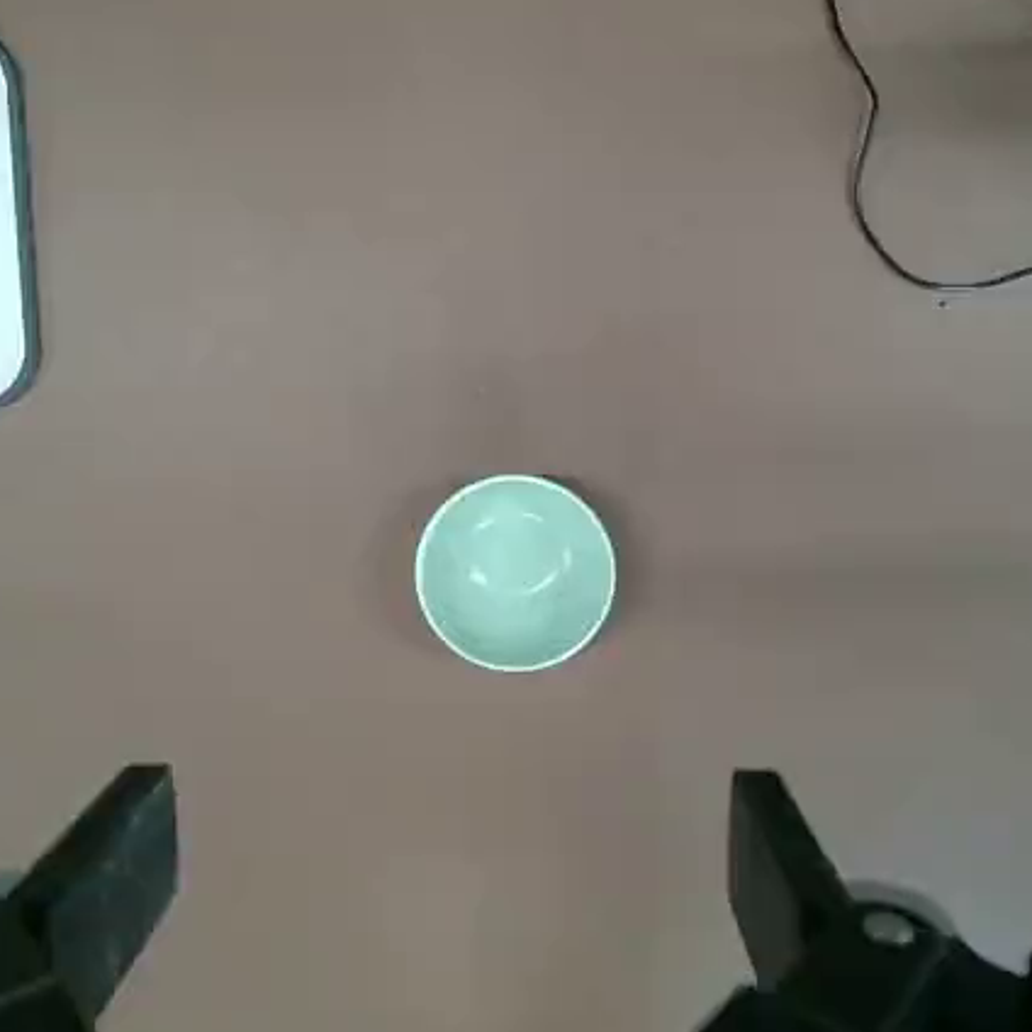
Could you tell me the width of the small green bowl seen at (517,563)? approx. 4.9 in
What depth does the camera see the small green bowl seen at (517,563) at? approx. 24.1 in
